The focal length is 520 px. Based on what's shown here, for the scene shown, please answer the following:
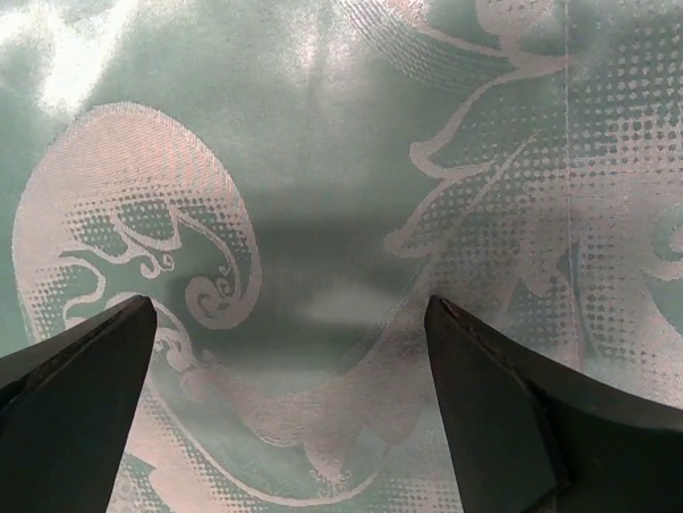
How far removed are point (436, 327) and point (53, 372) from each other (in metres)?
0.095

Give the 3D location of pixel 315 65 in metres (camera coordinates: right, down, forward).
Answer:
(-0.006, -0.046, 0.124)

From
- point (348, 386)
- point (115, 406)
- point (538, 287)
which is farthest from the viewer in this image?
point (348, 386)

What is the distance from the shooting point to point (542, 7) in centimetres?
11.3

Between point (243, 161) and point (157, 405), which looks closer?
point (243, 161)

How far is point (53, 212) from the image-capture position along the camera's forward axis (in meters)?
0.151

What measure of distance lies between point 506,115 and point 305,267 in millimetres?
66

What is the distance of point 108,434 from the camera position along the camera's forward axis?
0.379ft

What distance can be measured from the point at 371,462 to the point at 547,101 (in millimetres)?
124

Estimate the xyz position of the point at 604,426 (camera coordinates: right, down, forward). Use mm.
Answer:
(32, 21, 65)

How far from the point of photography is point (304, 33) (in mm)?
121

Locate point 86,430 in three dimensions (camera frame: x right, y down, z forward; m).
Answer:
(-0.053, 0.036, 0.104)

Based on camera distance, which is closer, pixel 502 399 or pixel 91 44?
pixel 502 399

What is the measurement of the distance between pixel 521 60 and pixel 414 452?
0.400ft

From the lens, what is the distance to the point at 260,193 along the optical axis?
140mm

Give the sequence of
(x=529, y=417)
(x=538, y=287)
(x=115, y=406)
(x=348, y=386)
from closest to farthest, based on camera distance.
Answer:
(x=529, y=417)
(x=115, y=406)
(x=538, y=287)
(x=348, y=386)

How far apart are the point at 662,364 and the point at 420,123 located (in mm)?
94

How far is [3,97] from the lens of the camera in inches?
5.41

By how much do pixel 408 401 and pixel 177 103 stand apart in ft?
0.361

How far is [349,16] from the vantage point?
0.389 ft

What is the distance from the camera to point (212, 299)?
15.6 centimetres

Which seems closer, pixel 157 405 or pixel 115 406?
pixel 115 406

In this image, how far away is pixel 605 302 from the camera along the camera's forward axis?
14.0 centimetres
